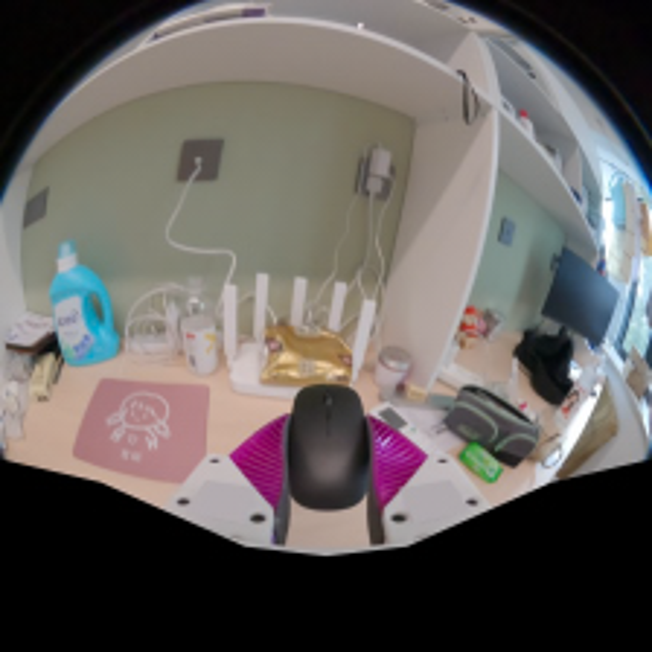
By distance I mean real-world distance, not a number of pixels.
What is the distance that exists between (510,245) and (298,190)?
0.772 meters

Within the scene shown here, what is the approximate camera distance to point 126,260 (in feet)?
1.372

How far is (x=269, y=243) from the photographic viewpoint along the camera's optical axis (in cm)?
51.0

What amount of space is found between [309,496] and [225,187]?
1.703 feet

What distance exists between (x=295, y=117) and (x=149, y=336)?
22.61 inches

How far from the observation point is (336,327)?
528mm

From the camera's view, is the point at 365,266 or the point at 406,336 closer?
the point at 406,336

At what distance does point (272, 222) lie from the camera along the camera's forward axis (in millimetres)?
491

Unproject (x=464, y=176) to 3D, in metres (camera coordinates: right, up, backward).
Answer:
(0.248, 0.268, -0.348)

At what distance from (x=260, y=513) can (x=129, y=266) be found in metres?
0.584

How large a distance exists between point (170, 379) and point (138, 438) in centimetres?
15.3

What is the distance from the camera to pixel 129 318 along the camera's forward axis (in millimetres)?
478

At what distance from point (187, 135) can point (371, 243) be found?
1.607 feet

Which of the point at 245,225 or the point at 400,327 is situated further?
the point at 400,327

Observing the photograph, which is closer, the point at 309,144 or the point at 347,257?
the point at 309,144

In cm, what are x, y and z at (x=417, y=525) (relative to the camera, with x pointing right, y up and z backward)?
(2.9, -6.3, -5.6)

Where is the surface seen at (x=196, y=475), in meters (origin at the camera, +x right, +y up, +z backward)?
(-0.053, -0.061, -0.080)

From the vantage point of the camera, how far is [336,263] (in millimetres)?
533

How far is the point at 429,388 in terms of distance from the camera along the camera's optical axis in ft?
1.598

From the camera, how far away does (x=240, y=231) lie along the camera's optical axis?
47.9 centimetres

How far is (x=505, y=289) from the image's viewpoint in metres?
0.808

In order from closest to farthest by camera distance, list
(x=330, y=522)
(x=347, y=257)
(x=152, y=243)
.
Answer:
(x=330, y=522), (x=152, y=243), (x=347, y=257)

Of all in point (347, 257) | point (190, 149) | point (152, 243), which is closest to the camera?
point (190, 149)
